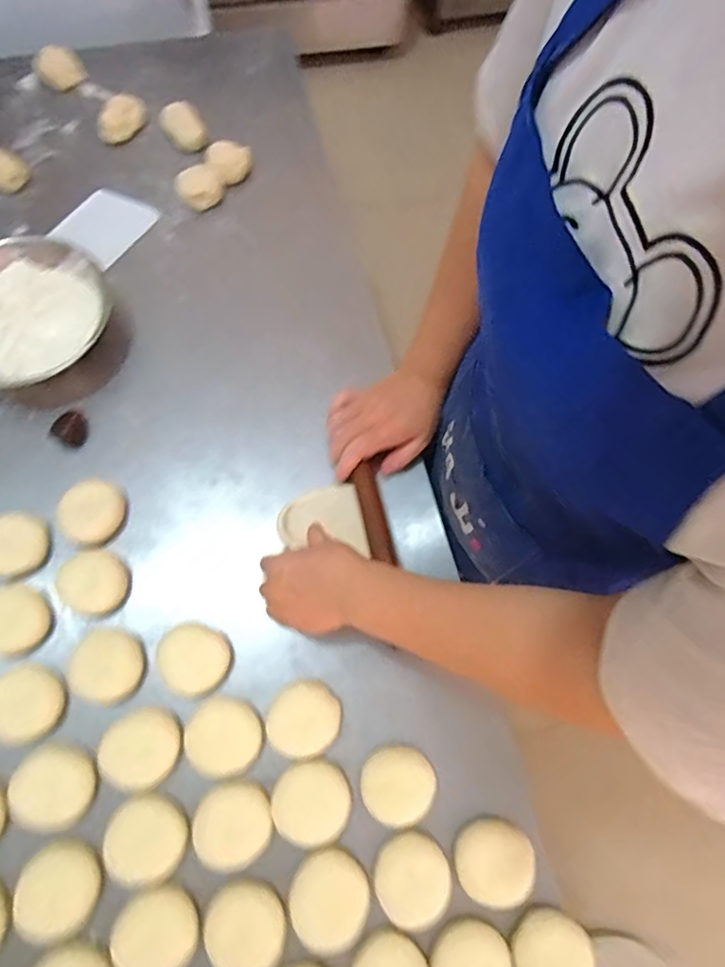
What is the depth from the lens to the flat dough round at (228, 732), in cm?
49.2
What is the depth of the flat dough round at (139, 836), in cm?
45.7
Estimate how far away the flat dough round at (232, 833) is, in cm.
46.8
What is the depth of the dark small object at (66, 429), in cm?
59.4
